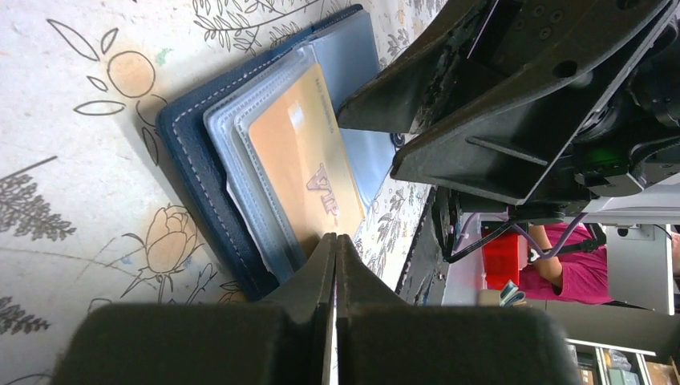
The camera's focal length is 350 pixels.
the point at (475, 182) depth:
16.4 cm
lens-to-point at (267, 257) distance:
11.7 cm
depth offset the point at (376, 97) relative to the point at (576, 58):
4.0 cm
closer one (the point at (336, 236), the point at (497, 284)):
the point at (336, 236)
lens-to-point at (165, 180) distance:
9.4 cm
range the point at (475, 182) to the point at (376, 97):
6.5 cm
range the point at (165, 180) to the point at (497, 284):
92.8 cm
